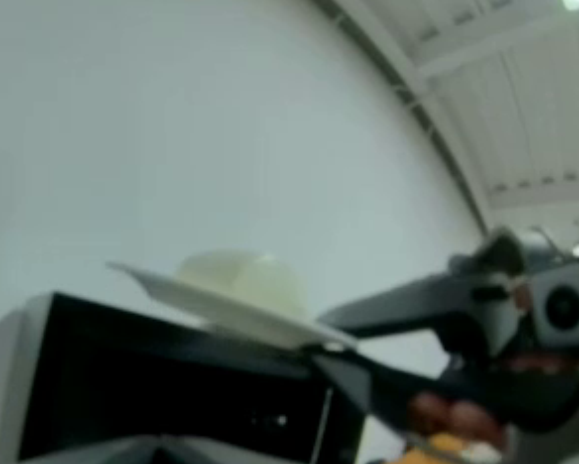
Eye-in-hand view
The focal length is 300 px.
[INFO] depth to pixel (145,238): 57.5 cm
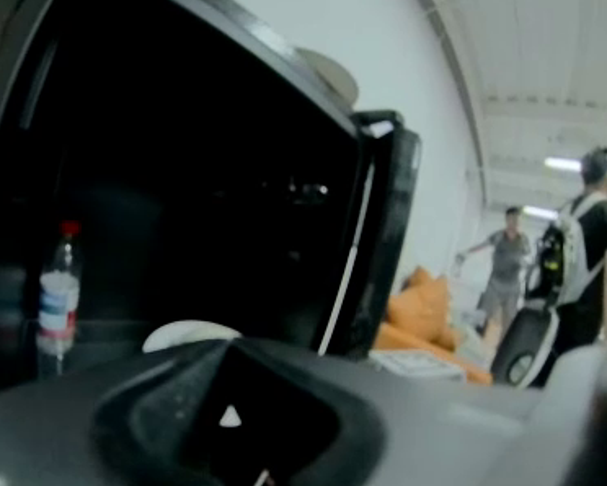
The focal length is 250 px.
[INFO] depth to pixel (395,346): 114.4 cm
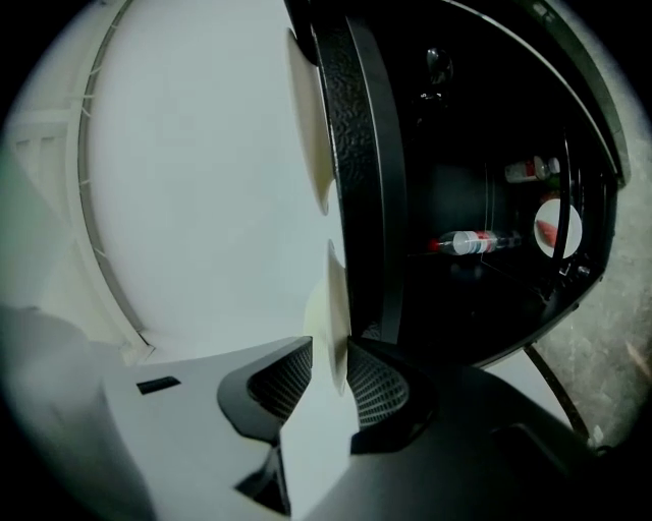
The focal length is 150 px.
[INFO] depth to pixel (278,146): 32.8 cm
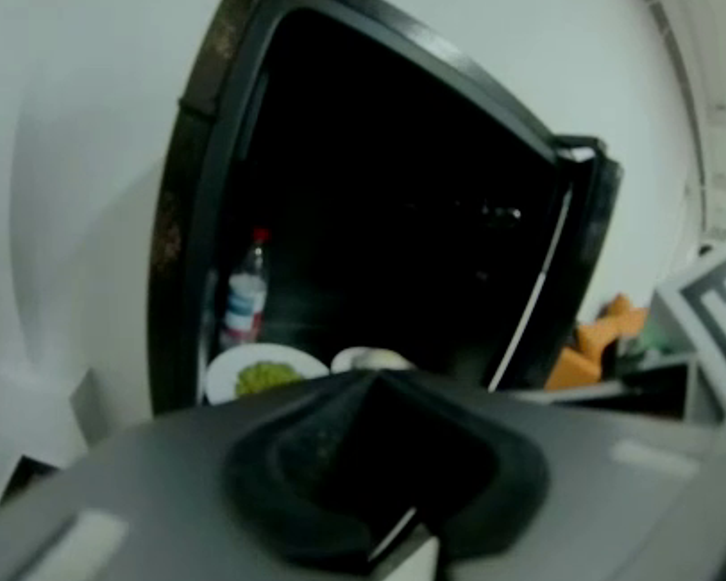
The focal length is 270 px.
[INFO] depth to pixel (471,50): 44.4 cm
